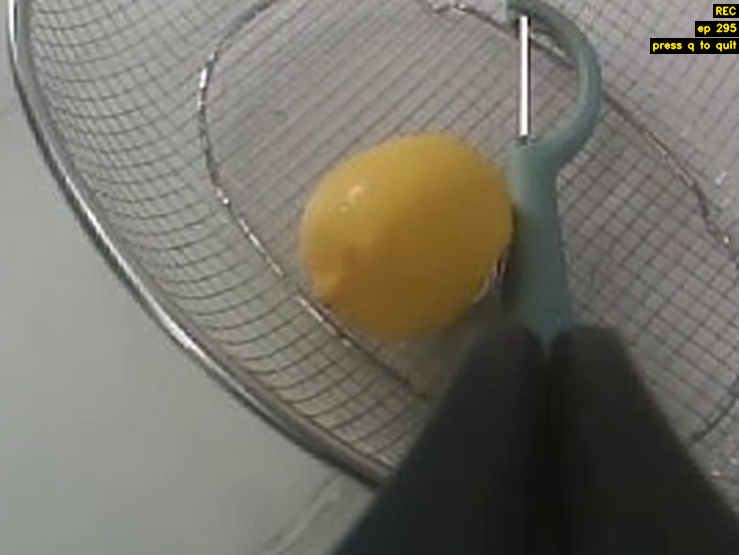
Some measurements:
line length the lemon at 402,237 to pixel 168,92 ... 12.1cm
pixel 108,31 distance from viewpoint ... 46.9cm
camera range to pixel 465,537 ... 8.6cm
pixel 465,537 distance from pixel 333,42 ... 41.0cm
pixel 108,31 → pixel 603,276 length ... 18.7cm
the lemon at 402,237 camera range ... 39.2cm
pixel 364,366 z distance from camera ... 42.9cm
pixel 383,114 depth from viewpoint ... 47.0cm
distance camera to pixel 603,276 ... 44.3cm
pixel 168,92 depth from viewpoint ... 47.0cm
